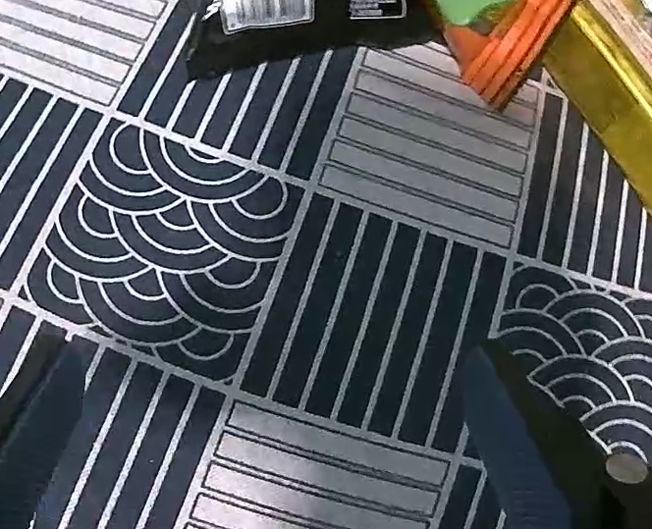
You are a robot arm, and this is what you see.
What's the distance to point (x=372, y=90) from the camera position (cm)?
Maybe 21.6 cm.
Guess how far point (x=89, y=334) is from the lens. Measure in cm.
Its depth is about 17.4 cm.
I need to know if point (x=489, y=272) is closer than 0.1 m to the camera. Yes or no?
No
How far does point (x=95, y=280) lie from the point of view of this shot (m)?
I'd say 0.179 m.
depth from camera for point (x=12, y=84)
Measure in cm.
18.7 cm.
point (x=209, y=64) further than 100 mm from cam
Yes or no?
Yes
